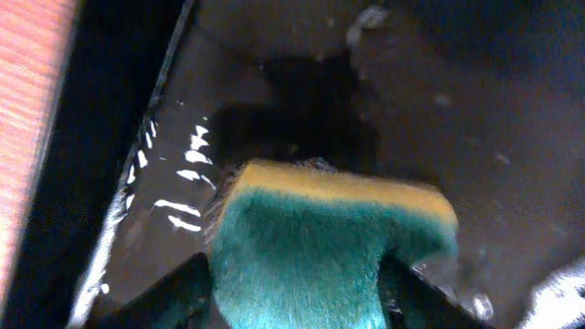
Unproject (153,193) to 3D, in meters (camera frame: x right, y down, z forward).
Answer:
(-0.049, 0.010, 0.102)

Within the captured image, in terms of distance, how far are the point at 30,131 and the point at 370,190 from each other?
114mm

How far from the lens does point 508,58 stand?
8.9 centimetres

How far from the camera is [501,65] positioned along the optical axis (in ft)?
0.293

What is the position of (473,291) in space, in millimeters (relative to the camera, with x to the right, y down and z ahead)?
(71, 50, 116)

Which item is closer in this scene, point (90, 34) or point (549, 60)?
point (90, 34)

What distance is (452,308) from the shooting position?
0.062m

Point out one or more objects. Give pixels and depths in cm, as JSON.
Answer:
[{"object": "green-and-yellow foam sponge", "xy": [330, 228], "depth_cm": 8.3}]

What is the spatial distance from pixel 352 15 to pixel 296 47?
0.060 ft

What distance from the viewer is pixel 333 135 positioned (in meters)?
0.096

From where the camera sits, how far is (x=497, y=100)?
9.3 cm

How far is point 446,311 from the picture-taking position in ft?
0.199

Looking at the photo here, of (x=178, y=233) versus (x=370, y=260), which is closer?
(x=370, y=260)

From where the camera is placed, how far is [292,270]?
84mm

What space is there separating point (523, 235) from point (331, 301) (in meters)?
0.078

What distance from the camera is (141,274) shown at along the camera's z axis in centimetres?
11.2

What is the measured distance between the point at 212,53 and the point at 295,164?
0.140ft
